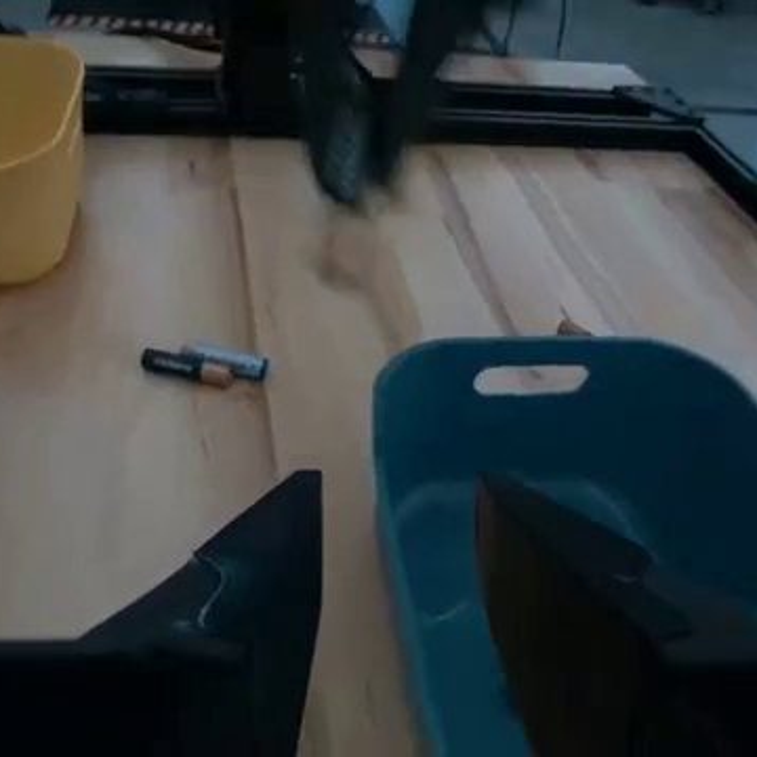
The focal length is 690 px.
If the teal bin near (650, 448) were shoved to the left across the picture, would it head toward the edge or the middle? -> the middle
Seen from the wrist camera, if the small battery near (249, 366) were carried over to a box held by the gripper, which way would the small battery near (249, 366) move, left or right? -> right
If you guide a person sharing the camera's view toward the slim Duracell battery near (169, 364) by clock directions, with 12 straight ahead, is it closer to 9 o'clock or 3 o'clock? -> 9 o'clock
